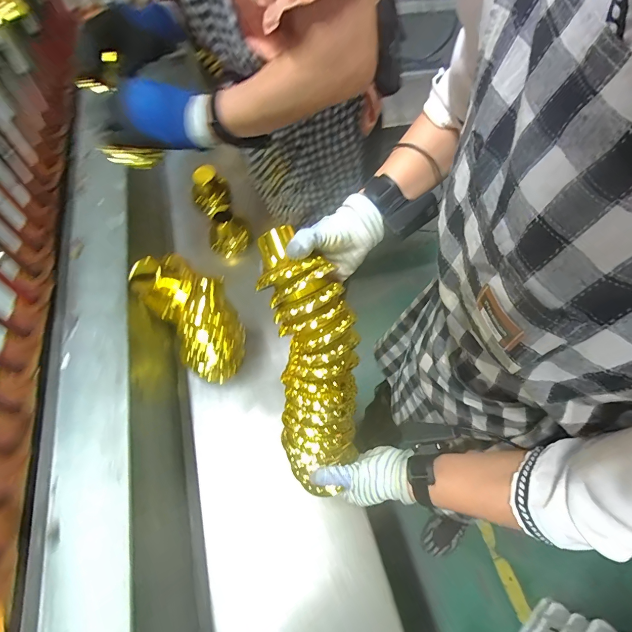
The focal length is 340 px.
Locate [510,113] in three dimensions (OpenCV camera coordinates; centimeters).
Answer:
(12.9, -13.4, 22.2)

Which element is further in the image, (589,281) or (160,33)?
(160,33)

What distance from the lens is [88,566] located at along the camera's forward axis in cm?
35.3

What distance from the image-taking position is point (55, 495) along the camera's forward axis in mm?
384

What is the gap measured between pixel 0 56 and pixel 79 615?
80.7cm

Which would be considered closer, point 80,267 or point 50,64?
point 80,267

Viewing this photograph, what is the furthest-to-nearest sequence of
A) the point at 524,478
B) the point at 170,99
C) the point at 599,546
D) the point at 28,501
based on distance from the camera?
the point at 170,99, the point at 28,501, the point at 524,478, the point at 599,546

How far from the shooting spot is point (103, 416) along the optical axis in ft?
1.414

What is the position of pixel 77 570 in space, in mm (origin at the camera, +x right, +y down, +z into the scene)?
(-249, 265, 350)

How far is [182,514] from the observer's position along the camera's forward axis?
0.529 m

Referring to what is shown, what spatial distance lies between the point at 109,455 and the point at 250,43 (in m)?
0.554

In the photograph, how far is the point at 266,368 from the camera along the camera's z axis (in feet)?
2.193

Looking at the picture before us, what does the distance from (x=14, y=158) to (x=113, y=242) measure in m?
0.192

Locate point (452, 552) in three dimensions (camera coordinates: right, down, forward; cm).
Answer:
(42.2, 72.9, 103.6)

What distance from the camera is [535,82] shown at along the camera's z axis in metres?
0.184

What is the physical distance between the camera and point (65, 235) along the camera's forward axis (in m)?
0.558

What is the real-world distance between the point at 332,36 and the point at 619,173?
0.321 metres

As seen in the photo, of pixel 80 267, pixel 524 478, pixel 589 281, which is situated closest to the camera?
pixel 589 281

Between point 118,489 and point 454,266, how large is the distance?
0.442 meters

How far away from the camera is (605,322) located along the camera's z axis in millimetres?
178

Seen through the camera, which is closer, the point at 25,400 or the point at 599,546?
the point at 599,546

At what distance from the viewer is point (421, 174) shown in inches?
16.57

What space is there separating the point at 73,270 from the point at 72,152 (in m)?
0.277
